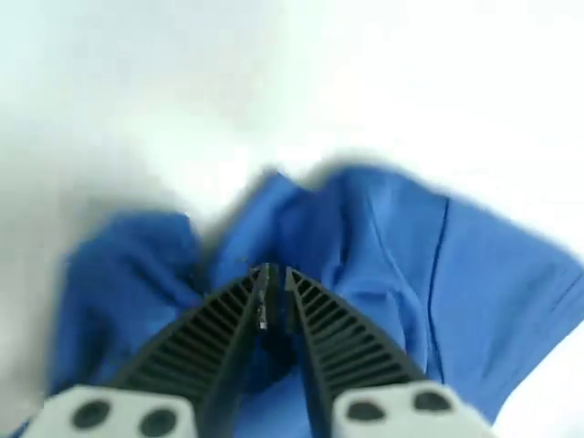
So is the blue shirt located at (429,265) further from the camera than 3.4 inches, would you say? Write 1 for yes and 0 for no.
1
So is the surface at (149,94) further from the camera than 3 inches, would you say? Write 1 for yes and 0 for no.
1
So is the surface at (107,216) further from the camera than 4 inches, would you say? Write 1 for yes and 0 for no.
1
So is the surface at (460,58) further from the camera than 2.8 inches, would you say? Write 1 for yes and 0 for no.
1
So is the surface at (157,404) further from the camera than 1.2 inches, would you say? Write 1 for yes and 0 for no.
1
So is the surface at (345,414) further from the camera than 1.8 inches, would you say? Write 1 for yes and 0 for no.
1
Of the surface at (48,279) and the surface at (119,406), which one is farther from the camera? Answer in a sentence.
The surface at (48,279) is further.
